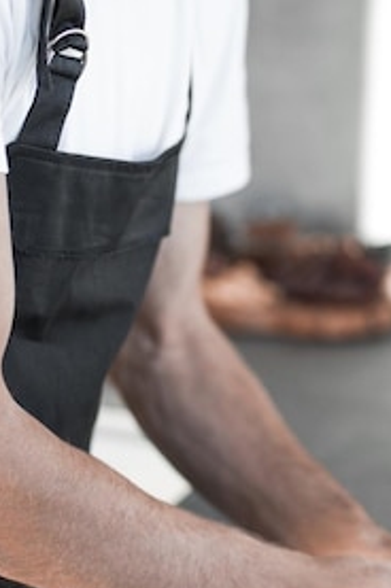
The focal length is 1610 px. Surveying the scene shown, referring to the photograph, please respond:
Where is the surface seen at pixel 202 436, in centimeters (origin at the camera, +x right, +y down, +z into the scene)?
(1, 13, 147)

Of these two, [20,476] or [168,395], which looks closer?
[20,476]

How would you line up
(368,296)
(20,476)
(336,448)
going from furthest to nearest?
(368,296), (336,448), (20,476)

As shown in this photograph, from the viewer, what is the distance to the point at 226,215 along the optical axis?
9.22 feet

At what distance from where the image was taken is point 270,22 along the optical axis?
8.97 ft

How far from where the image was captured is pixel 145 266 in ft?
4.39

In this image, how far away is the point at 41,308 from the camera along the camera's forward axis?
1215mm

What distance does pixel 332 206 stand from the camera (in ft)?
9.24

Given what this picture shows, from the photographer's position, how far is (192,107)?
1.39m

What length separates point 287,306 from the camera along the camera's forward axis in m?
2.49

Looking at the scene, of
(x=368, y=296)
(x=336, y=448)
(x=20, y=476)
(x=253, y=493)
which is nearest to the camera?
(x=20, y=476)

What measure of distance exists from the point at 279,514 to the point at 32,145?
0.46 meters

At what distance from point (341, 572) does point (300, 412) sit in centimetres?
98

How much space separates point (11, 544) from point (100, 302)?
10.2 inches

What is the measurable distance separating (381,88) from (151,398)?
1366mm

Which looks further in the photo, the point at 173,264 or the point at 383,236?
the point at 383,236

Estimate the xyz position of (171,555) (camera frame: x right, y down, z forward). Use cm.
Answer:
(-2, 18, 111)

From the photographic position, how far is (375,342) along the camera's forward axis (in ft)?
8.17

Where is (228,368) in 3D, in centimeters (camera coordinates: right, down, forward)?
(3, 7, 149)

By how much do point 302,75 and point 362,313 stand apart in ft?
1.61

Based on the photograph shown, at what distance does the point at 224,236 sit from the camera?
8.80 feet

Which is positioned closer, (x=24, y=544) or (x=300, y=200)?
(x=24, y=544)

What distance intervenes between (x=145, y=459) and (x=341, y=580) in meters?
0.86
